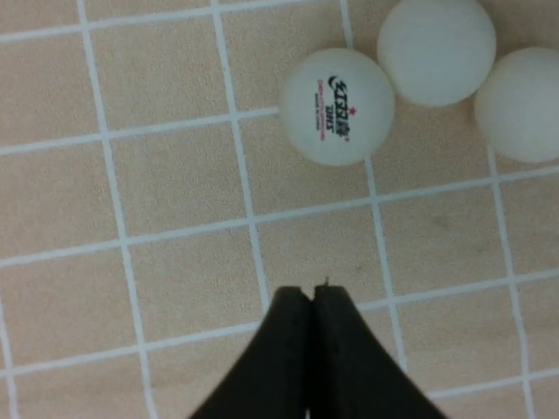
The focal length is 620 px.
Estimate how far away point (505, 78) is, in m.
0.21
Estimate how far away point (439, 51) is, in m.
0.20
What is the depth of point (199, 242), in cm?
22.7
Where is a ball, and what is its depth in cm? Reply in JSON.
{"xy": [336, 94], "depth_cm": 19.1}
